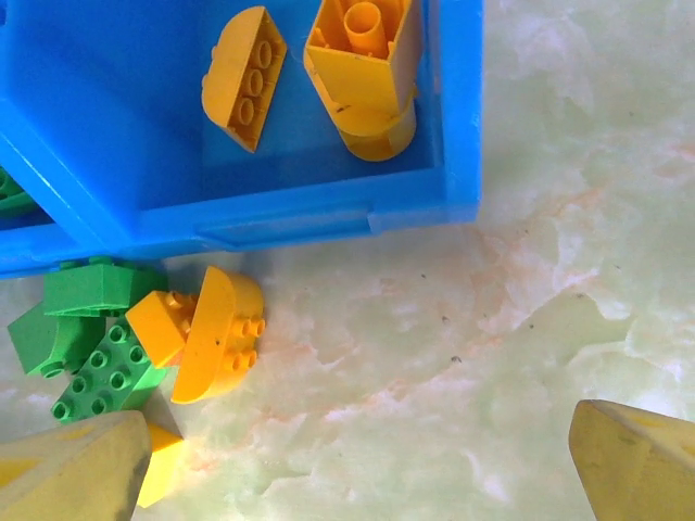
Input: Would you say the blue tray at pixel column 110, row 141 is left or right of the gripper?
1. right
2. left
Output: 2
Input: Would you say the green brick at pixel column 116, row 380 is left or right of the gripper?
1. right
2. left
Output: 2
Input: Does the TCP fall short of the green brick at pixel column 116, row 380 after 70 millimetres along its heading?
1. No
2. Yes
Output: 2
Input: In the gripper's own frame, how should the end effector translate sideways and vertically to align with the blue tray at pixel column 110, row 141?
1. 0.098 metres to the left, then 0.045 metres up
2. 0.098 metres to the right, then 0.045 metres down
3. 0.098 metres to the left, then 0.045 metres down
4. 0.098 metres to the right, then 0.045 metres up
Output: 1
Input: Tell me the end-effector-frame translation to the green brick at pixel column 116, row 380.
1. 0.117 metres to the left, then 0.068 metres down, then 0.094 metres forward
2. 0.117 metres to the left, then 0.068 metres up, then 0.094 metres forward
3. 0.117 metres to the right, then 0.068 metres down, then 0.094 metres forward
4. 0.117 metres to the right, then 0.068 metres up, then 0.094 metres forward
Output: 1
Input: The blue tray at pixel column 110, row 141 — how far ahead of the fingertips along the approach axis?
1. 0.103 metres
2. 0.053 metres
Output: 1
